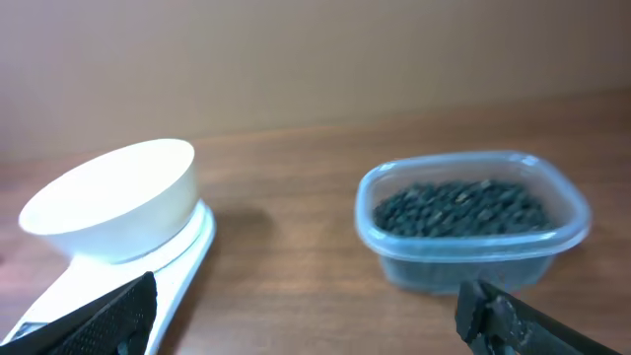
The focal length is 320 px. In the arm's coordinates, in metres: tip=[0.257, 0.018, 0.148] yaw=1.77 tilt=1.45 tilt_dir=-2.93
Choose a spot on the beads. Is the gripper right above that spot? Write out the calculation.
Beads: at (458, 209)
Spot straight below the gripper: below the picture
Offset right in the picture ≈ 0.110 m
Offset up in the picture ≈ 0.160 m
Picture right, in the arm's axes = (cos(yaw), sin(yaw)) = (cos(1.77), sin(1.77)) = (-0.198, 0.980)
Picture up, in the arm's axes = (-sin(yaw), cos(yaw)) = (-0.980, -0.198)
Move = offset right * picture right + offset up * picture up = 0.110 * (-0.198, 0.980) + 0.160 * (-0.980, -0.198) = (-0.179, 0.076) m
Goal = tip + move = (0.257, 0.018) + (-0.179, 0.076) = (0.078, 0.094) m
Length of the move = sqrt((-0.179)^2 + 0.076^2) = 0.194 m
Lined up (within 0.02 m)? 0.194 >= 0.02, so no
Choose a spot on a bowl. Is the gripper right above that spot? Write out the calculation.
Bowl: at (108, 201)
Spot straight below the gripper: below the picture
Offset right in the picture ≈ -0.272 m
Offset up in the picture ≈ 0.252 m
Picture right, in the arm's axes = (cos(yaw), sin(yaw)) = (cos(1.77), sin(1.77)) = (-0.198, 0.980)
Picture up, in the arm's axes = (-sin(yaw), cos(yaw)) = (-0.980, -0.198)
Move = offset right * picture right + offset up * picture up = -0.272 * (-0.198, 0.980) + 0.252 * (-0.980, -0.198) = (-0.193, -0.316) m
Goal = tip + move = (0.257, 0.018) + (-0.193, -0.316) = (0.064, -0.298) m
Length of the move = sqrt((-0.193)^2 + (-0.316)^2) = 0.370 m
Lined up (within 0.02 m)? 0.370 >= 0.02, so no
